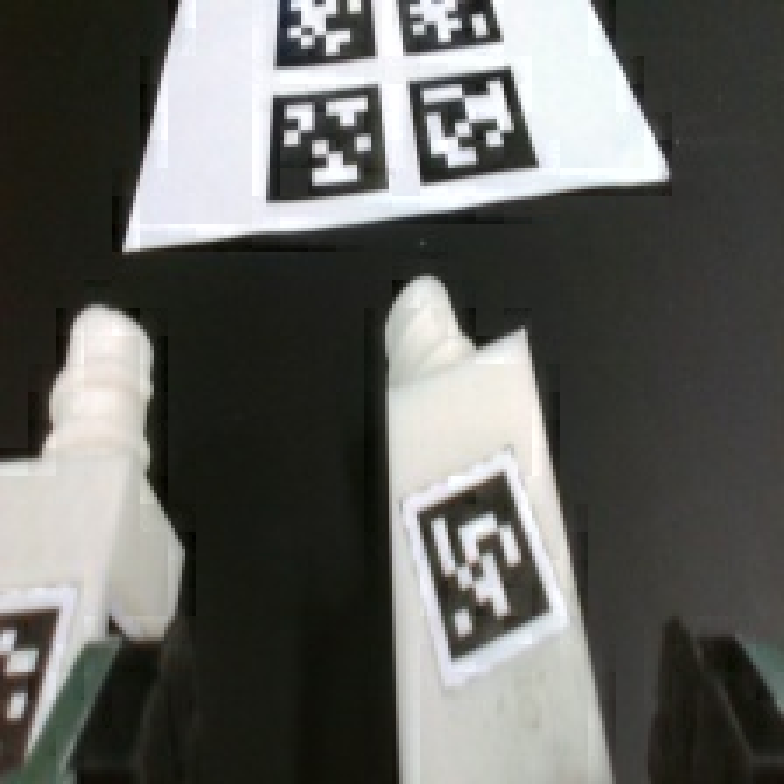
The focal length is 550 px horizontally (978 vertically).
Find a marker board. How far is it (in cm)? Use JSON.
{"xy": [386, 106], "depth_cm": 24.6}
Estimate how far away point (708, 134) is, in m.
0.230
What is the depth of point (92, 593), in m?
0.107
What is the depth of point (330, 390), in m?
0.175
